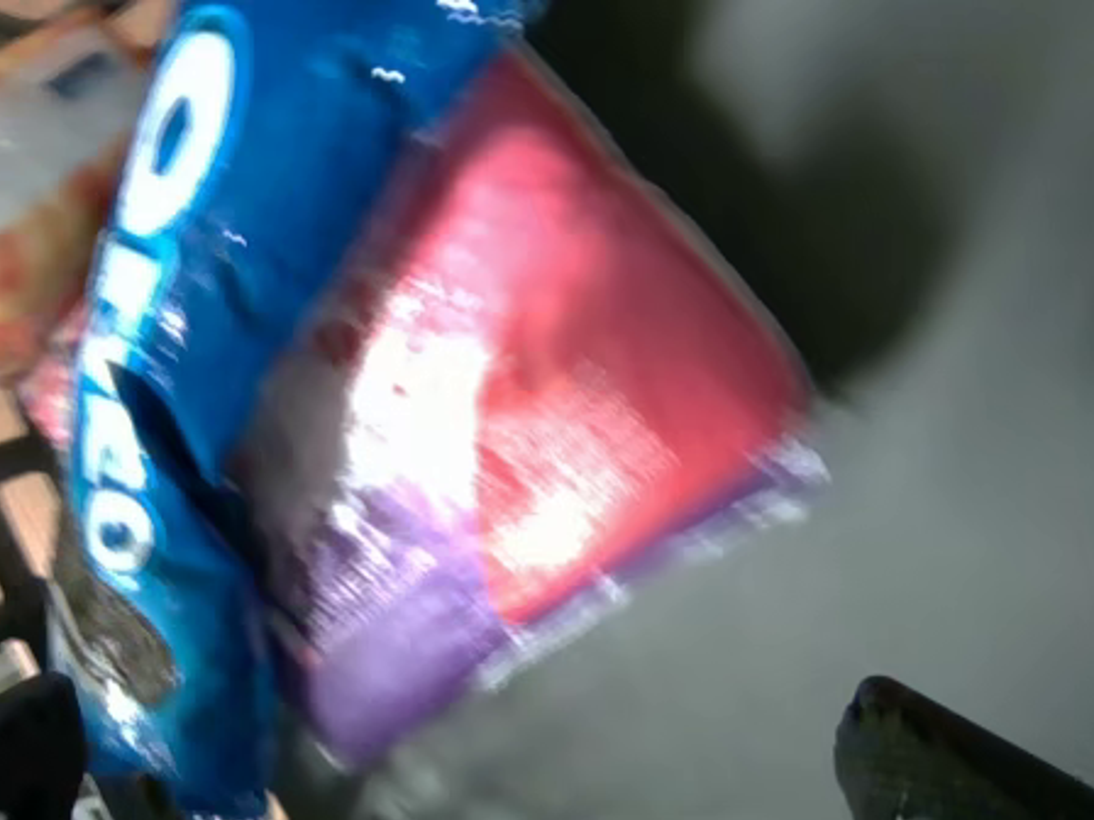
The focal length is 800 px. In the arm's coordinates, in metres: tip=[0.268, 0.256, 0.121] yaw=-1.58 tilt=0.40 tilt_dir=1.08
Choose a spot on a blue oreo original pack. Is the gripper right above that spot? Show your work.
Blue oreo original pack: at (299, 89)
Where the gripper would land: (545, 569)
Gap right in the image: about -0.027 m
Gap up in the image: about 0.074 m
Image right, in the arm's axes = (cos(yaw), sin(yaw)) = (cos(-1.58), sin(-1.58)) = (-0.009, -1.000)
Image up, in the arm's axes = (-sin(yaw), cos(yaw)) = (1.000, -0.009)
Move = gap right * image right + gap up * image up = -0.027 * (-0.009, -1.000) + 0.074 * (1.000, -0.009) = (0.074, 0.026) m
Target = tip + move = (0.268, 0.256) + (0.074, 0.026) = (0.342, 0.282) m
Length of the move = sqrt(0.074^2 + 0.026^2) = 0.078 m
Lined up (within 0.02 m)? 0.078 >= 0.02, so no
